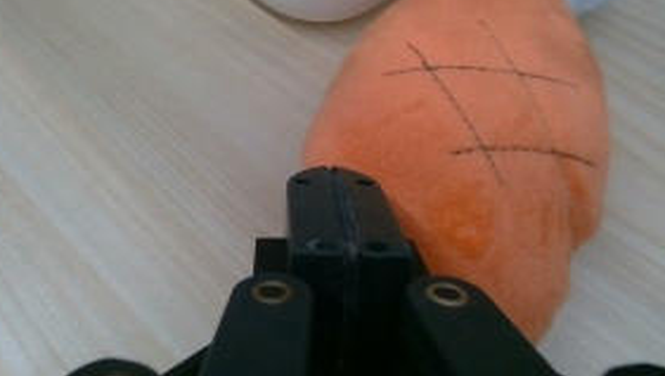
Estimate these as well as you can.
- Which one's nearer, the spot at pixel 62,15 or the orange toy seen at 472,124?
- The orange toy seen at 472,124 is closest.
- Is the spot at pixel 188,266 less than 3.5 inches out from the lens?
- No
- What depth would a depth sensor at the camera report for the spot at pixel 640,185?
- 7 inches from the camera.
- Find the distance between the spot at pixel 188,266 and the orange toy seen at 472,124.
- About 4 inches.
- Which is nearer to us in this shot, the spot at pixel 266,164 or the spot at pixel 507,294?
- The spot at pixel 507,294 is nearer.
- Estimate how far from the lens the spot at pixel 528,93 is.
- Its depth is about 4 inches.
- Along the viewing direction, how far away is the spot at pixel 235,161?
- Roughly 7 inches from the viewpoint.
- Estimate how far the spot at pixel 62,15 lies from the spot at pixel 235,161 in the physical scene.
- Close to 4 inches.
